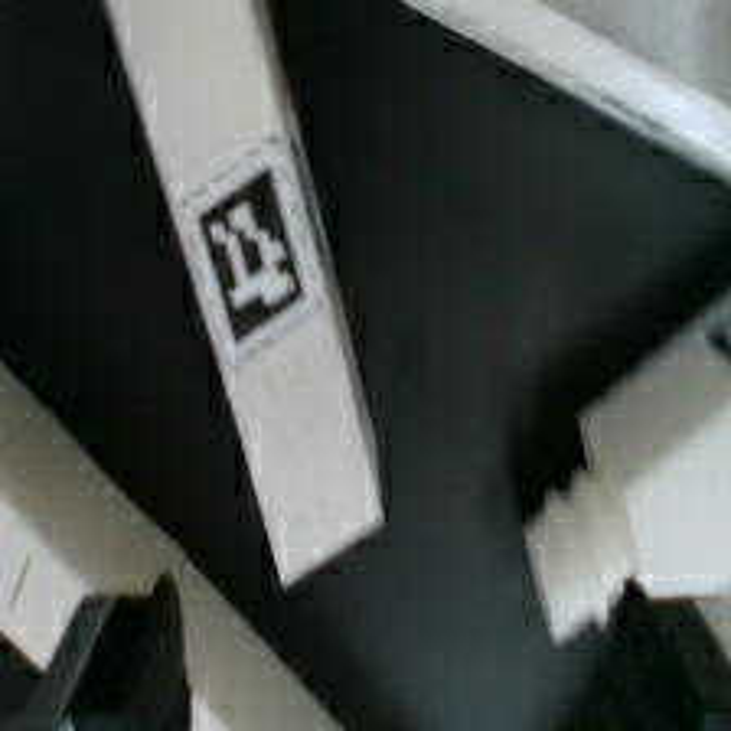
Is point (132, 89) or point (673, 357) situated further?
point (673, 357)

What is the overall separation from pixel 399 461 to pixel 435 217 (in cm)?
4.7

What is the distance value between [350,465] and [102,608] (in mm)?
69

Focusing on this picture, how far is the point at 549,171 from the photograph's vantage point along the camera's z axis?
158mm

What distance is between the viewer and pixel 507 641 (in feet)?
0.607

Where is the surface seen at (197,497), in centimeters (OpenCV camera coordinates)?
(-5.6, 2.5, 16.8)

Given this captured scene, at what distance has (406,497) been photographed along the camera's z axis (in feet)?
0.568

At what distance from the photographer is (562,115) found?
0.155m

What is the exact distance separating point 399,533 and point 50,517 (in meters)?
0.103

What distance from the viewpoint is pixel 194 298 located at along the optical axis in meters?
0.157

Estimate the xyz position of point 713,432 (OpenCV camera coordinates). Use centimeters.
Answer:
(9.9, 1.2, 14.9)

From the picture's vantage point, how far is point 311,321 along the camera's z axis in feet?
0.429

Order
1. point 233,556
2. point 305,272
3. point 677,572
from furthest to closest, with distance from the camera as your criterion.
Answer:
point 233,556, point 677,572, point 305,272

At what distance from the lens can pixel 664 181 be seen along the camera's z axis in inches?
6.32

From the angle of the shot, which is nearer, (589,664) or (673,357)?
(673,357)

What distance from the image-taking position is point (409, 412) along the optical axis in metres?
0.168

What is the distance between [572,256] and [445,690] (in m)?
0.096

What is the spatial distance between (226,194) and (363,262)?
0.157 feet

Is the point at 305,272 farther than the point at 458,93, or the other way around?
the point at 458,93

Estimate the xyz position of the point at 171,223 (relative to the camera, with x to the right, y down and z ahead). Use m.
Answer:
(-0.059, -0.023, 0.153)

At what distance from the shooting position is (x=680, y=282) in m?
0.166

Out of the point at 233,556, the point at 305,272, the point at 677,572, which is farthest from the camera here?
the point at 233,556
